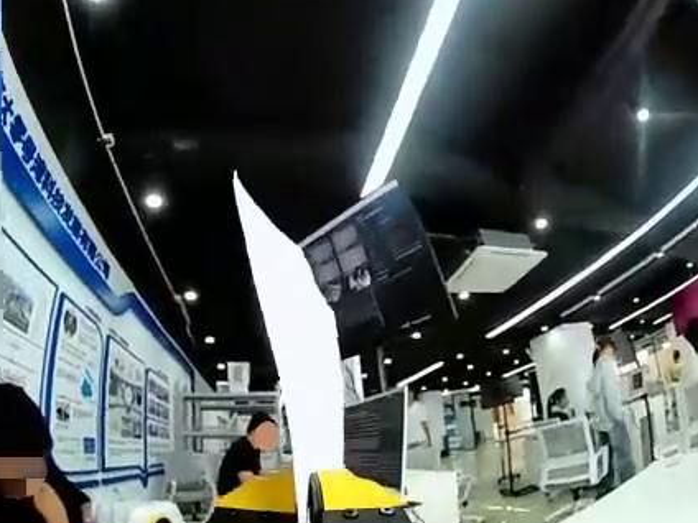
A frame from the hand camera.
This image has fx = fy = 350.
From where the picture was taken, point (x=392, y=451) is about 0.64 m away.
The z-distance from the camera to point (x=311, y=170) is 2.50 m.
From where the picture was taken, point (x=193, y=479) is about 2.72 m away.
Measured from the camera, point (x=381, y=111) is 2.14 m away.
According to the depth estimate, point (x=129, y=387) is 2.35 m from the camera.
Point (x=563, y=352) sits 5.26 m from the camera.
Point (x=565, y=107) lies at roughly 2.07 m from the camera.
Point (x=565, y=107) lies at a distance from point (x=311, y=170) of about 2.04 m.
